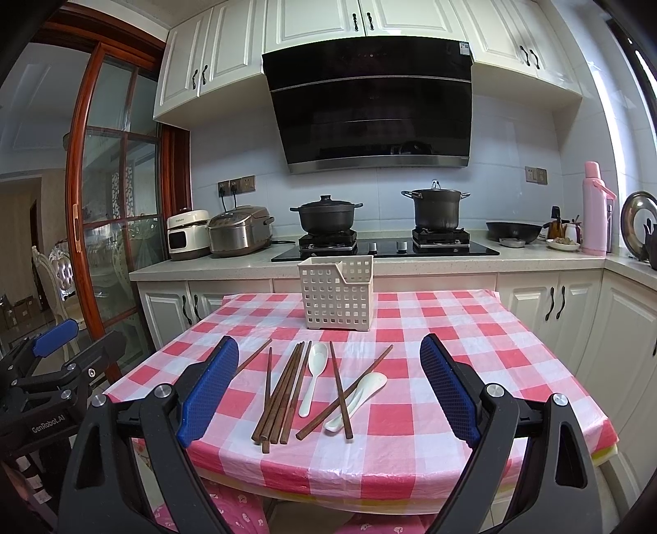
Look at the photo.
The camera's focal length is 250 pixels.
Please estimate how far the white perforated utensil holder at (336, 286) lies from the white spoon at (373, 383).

0.223m

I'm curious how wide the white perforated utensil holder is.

0.148m

